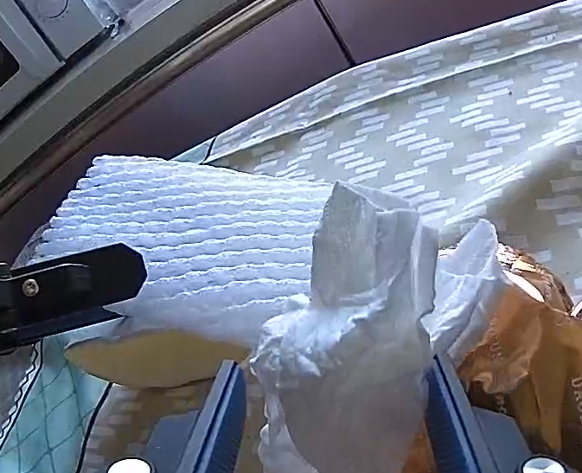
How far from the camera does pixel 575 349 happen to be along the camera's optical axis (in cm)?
10.5

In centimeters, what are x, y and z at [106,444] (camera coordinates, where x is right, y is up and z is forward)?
(-8.1, -8.9, 20.7)

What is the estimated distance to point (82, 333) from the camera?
20.7cm

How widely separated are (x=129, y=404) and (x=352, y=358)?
14.5 centimetres

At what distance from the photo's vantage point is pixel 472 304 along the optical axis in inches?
4.55

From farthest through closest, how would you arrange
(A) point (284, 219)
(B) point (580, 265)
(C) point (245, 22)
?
(C) point (245, 22)
(A) point (284, 219)
(B) point (580, 265)

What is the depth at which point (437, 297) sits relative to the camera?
0.12m

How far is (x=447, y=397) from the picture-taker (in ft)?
0.32

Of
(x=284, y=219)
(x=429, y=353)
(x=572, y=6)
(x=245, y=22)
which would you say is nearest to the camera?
(x=429, y=353)

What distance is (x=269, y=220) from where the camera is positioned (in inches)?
7.33

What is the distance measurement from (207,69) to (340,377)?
0.55 meters

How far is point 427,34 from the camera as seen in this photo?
0.63 meters

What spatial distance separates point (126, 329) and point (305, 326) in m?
0.10

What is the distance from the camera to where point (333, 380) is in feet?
0.37

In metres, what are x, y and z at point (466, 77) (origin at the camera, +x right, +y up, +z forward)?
(0.091, 0.084, 0.260)

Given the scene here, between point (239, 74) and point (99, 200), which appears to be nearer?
point (99, 200)

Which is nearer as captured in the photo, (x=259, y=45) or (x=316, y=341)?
(x=316, y=341)

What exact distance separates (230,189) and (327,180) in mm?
78

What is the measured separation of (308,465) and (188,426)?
1.66 inches

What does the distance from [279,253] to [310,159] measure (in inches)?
4.71

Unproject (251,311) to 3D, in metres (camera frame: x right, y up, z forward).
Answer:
(-0.013, -0.024, 0.165)

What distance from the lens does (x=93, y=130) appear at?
23.63 inches

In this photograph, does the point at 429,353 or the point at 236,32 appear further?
the point at 236,32
